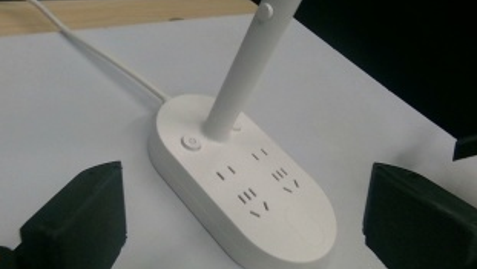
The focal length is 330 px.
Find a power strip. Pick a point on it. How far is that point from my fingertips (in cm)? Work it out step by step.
Where the fingertips would meet: at (243, 182), depth ≈ 11.4 cm
Power strip: at (261, 206), depth ≈ 24.6 cm
Ahead = object depth − fingertip depth = 24.6 − 11.4 = 13.2 cm
Right of the fingertips ≈ 2.5 cm
Down from the fingertips ≈ 2.7 cm
Total distance = √(ahead² + right² + down²) = √(13.2² + 2.5² + 2.7²) = 13.7 cm
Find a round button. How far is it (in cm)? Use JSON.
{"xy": [190, 142], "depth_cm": 26.2}
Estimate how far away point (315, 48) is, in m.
0.573
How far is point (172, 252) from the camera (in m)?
0.230
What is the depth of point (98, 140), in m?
0.271
